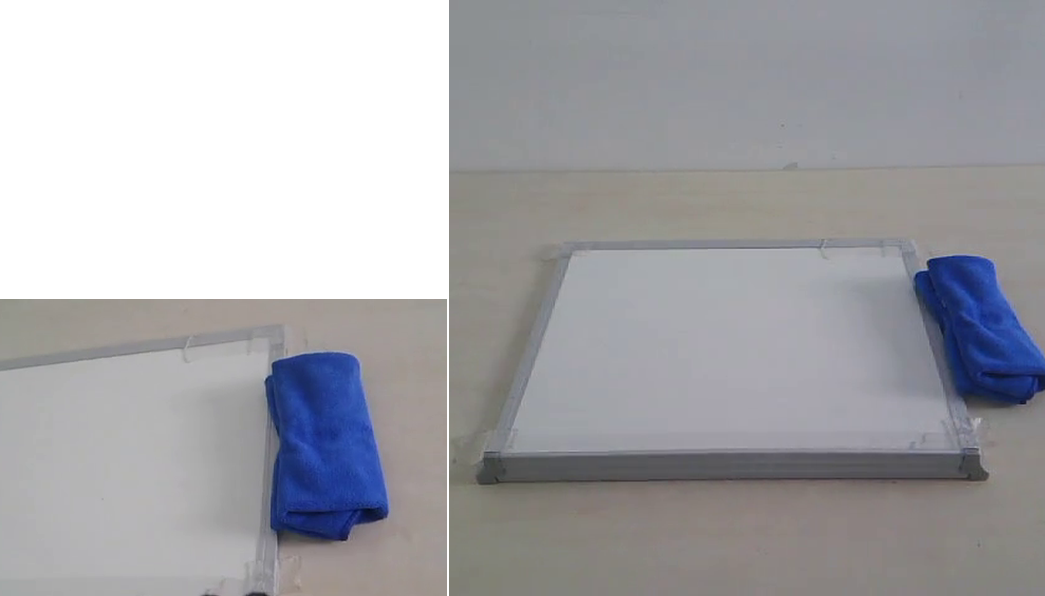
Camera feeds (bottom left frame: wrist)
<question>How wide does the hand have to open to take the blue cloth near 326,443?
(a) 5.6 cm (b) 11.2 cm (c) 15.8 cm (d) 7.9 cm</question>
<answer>d</answer>
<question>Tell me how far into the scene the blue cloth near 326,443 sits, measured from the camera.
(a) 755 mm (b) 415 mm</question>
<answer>b</answer>
